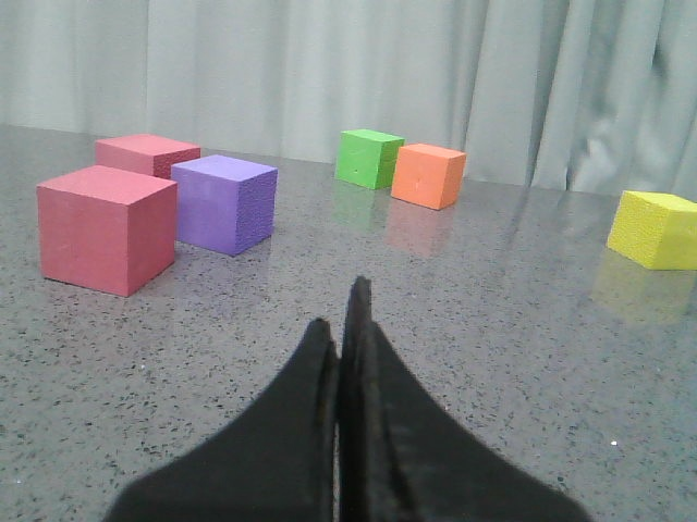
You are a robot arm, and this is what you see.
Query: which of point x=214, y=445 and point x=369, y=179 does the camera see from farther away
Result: point x=369, y=179
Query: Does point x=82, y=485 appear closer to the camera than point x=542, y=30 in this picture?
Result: yes
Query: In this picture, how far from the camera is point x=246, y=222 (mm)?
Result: 415
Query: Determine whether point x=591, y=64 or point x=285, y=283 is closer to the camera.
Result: point x=285, y=283
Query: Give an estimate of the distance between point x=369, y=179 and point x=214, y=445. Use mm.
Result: 593
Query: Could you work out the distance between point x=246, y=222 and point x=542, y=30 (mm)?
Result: 524
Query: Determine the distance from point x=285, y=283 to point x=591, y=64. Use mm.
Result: 598
